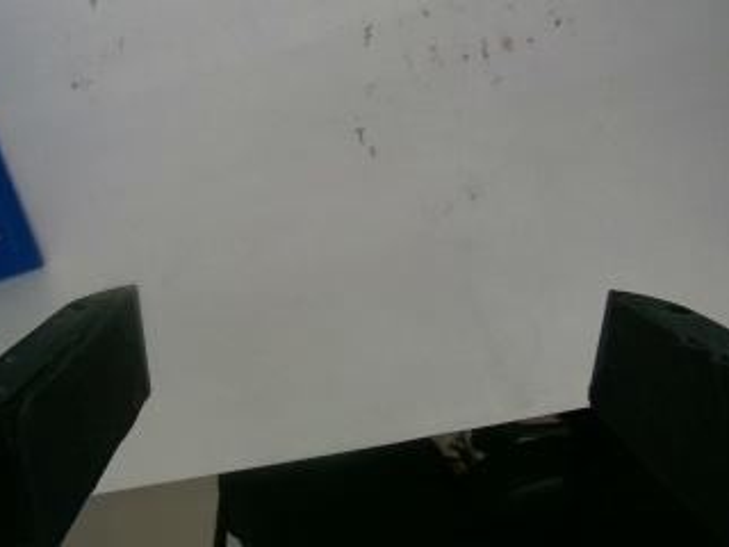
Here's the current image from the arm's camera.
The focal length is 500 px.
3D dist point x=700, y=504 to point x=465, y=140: 19cm
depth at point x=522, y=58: 23cm
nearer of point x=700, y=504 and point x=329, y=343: point x=700, y=504
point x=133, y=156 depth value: 24cm
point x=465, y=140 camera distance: 24cm
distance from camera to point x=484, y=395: 27cm
